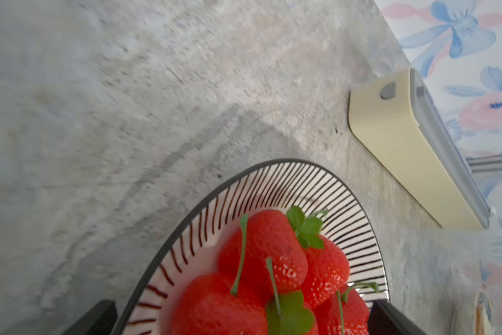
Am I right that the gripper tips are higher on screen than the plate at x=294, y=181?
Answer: no
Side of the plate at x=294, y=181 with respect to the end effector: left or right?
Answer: right
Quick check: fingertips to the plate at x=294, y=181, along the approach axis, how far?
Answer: 71 mm
